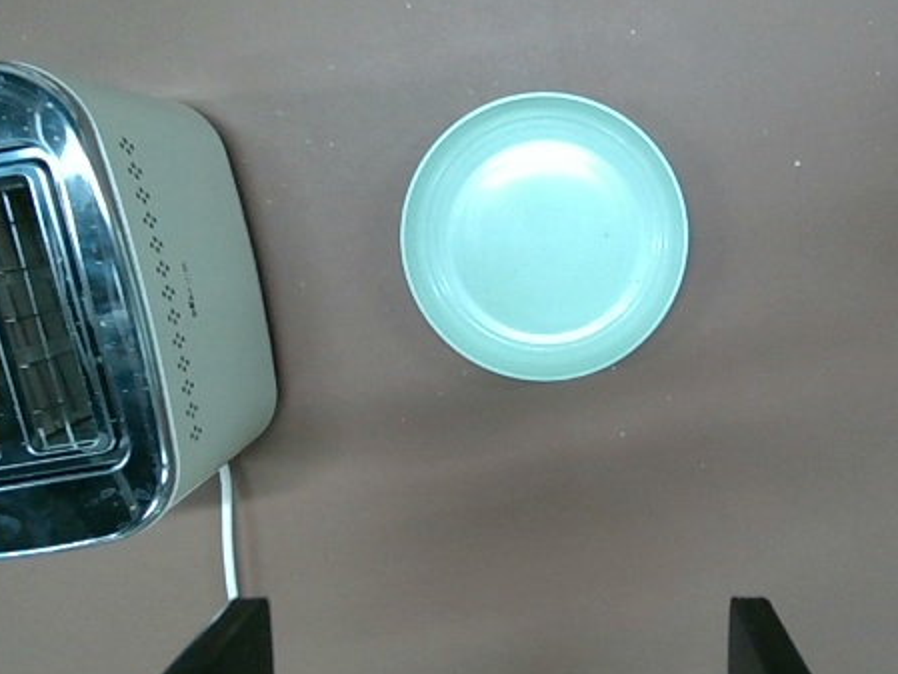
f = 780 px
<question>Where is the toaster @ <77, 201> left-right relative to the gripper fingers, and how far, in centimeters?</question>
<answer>22.2 cm left</answer>
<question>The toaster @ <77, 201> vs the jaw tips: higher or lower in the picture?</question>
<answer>higher</answer>
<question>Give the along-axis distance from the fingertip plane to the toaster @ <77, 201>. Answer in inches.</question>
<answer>8.7 in</answer>
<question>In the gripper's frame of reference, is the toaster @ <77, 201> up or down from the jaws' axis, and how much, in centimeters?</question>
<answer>10.2 cm up</answer>
